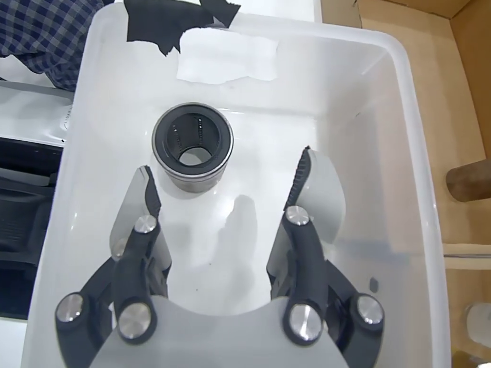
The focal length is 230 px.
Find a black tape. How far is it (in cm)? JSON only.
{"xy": [161, 19], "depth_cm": 13.3}
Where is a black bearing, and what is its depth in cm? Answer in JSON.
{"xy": [191, 147], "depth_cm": 20.3}
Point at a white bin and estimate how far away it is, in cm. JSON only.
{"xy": [410, 112], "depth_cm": 13.0}
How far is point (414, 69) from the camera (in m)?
0.261
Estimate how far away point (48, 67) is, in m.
0.381
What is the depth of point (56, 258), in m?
0.100
